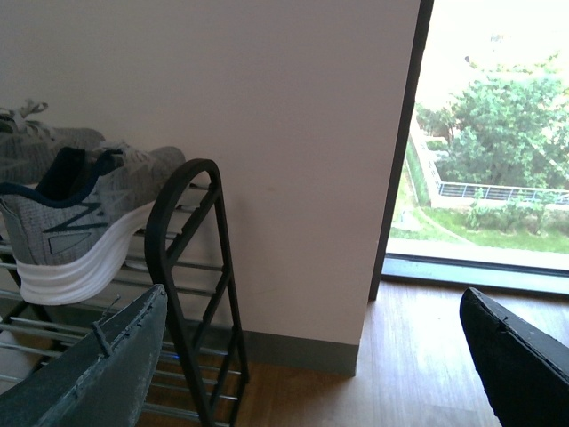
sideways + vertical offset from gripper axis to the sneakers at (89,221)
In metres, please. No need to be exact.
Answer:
Left by 0.18 m, down by 0.09 m.
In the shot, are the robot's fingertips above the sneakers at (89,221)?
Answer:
No.
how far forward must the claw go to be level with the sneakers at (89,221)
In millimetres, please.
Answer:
About 196 mm.
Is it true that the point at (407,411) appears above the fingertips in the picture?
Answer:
No.
